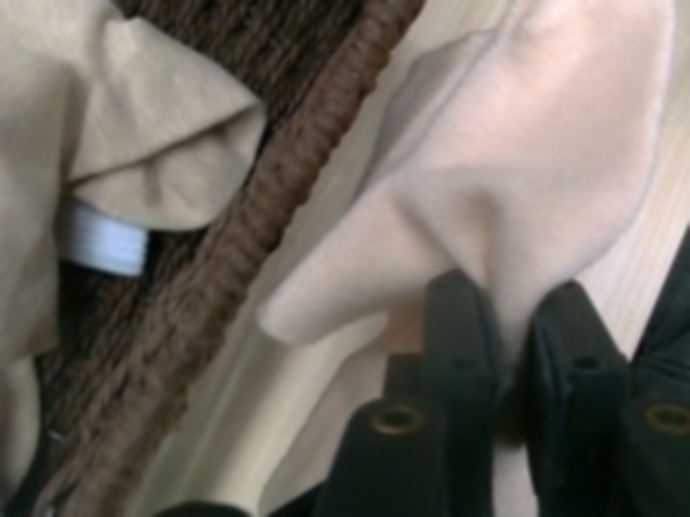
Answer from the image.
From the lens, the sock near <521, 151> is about 9 centimeters away.
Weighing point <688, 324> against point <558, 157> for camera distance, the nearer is point <558, 157>.
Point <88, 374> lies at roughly 21 centimeters from the camera.
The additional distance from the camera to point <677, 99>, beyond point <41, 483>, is 7 centimeters.
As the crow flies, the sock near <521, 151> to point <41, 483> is 18 centimeters.
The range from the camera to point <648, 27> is 9 centimeters.
